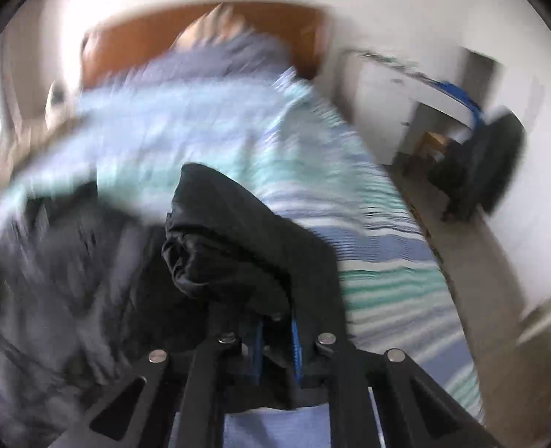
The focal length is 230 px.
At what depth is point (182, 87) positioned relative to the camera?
0.83 m

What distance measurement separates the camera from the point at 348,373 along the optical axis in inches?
2.18

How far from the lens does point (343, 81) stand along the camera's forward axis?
133.4cm

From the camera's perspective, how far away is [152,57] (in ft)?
3.30

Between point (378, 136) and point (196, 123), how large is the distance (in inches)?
48.66

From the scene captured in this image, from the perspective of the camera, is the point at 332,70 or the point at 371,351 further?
the point at 332,70

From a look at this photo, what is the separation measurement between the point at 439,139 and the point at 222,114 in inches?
58.53

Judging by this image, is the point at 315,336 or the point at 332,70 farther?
the point at 332,70

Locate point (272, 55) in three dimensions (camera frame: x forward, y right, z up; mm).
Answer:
(994, -15, 929)

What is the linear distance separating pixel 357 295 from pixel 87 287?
30.2cm

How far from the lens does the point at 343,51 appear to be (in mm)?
1249

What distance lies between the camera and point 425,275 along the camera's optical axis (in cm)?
29.3

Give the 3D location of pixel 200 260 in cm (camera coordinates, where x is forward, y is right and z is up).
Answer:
(9.9, -3.4, -1.7)

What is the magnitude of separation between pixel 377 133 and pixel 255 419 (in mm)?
1570

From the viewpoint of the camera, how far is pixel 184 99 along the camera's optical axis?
0.71 metres

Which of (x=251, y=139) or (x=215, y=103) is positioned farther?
(x=215, y=103)

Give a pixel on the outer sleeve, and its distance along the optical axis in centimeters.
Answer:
(236, 244), 11.0 centimeters

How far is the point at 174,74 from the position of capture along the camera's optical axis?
0.92 meters
